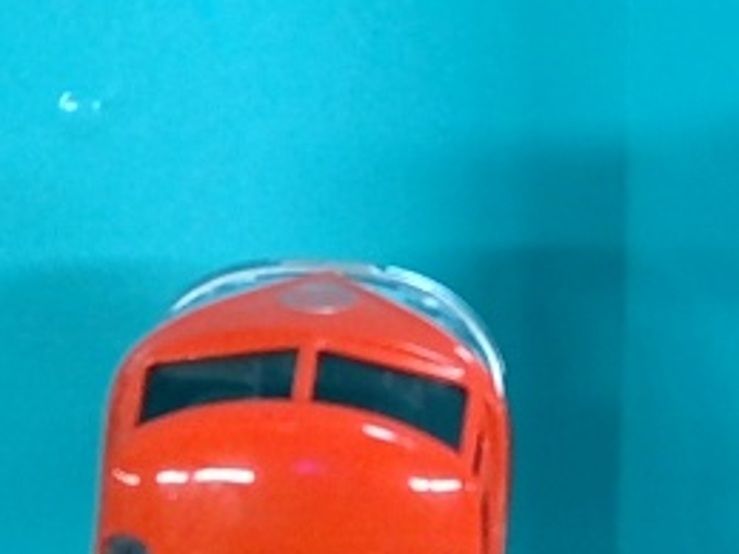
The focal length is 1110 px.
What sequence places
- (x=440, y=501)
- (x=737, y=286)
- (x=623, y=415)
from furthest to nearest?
(x=623, y=415) → (x=737, y=286) → (x=440, y=501)

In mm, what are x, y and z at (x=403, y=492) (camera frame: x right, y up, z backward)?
(4, -22, -114)

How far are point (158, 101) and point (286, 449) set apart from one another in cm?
11.7

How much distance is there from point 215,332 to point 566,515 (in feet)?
0.464

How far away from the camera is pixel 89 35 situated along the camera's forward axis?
209mm

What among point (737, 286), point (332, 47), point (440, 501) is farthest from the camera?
point (332, 47)

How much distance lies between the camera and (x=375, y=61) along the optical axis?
217 millimetres

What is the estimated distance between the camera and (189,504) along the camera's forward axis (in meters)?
0.114

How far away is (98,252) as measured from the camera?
0.220 meters

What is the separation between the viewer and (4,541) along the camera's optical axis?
0.764 feet

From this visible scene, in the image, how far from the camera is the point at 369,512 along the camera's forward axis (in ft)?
0.371

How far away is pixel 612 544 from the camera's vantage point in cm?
24.5

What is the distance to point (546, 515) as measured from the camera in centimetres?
24.4

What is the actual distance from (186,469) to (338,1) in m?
0.124

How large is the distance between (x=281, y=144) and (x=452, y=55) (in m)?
0.038

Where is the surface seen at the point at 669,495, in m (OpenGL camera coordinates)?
(0.060, -0.044, -0.220)

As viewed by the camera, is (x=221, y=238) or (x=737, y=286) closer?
(x=737, y=286)

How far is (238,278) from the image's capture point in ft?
0.568

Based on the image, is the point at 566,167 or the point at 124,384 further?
the point at 566,167

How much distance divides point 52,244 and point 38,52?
0.037 m

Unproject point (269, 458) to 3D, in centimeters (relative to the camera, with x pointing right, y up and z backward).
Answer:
(-1.0, -1.9, -11.4)

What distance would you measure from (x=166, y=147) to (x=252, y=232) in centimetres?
2.4

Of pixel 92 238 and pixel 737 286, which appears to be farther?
pixel 92 238
